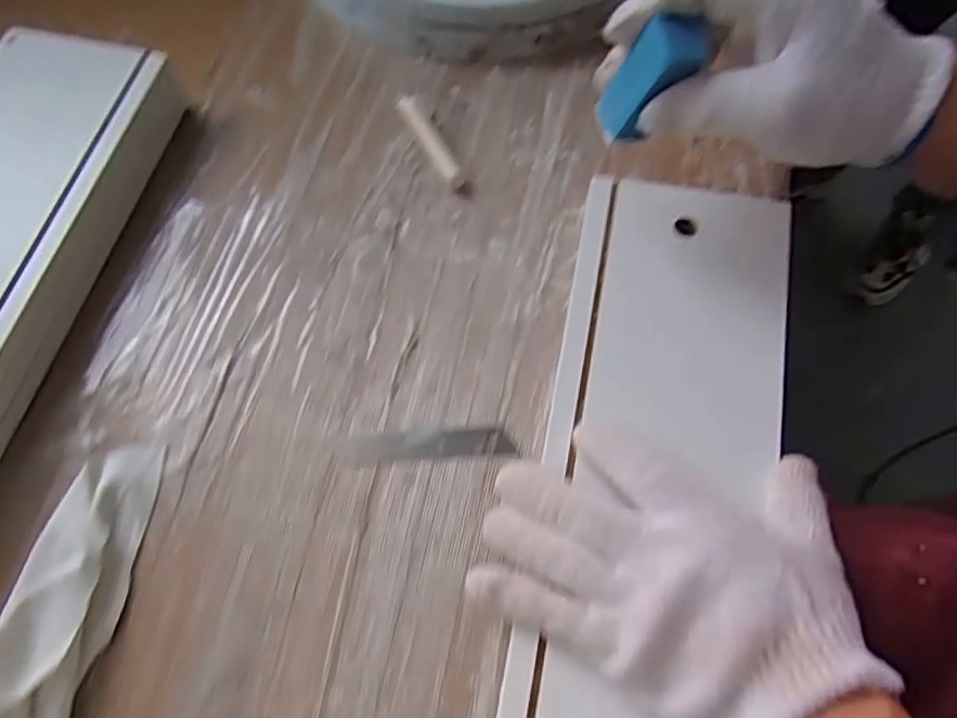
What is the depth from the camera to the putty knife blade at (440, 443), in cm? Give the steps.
Edge pixels: (340, 451), (513, 439)
Real size parallel to the image plane ≈ 9.6 cm
Apparent size = √((513 - 340)² + (451 - 439)²) = 173 px
Focal length ≈ 660 px
Distance = focal length × real size / apparent size = 660 × 9.6 / 173 = 36.6 cm
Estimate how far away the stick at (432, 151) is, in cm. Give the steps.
Edge pixels: (401, 95), (464, 195)
Real size parallel to the image plane ≈ 7.7 cm
Apparent size = √((464 - 401)² + (195 - 95)²) = 118 px
Distance = focal length × real size / apparent size = 660 × 7.7 / 118 = 43.1 cm
